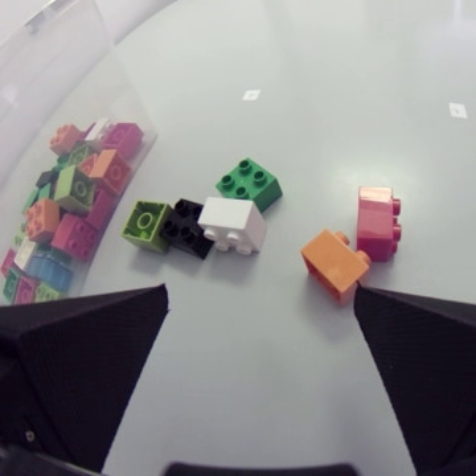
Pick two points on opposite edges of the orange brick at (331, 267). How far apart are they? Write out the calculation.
True size: about 2.2 cm
Opposite edges: (319, 280), (350, 249)
Size in pixels = sqrt((350 - 319)^2 + (280 - 249)^2) = 44 px
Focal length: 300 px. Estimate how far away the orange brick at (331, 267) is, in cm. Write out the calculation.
Depth = focal length * true size / size in pixels = 300 * 2.2 / 44 = 15.0 cm
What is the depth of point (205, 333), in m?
0.174
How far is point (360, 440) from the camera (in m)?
0.118
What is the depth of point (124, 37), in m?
0.605
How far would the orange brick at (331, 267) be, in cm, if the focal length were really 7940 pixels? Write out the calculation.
Depth = focal length * true size / size in pixels = 7940 * 2.2 / 44 = 397.0 cm
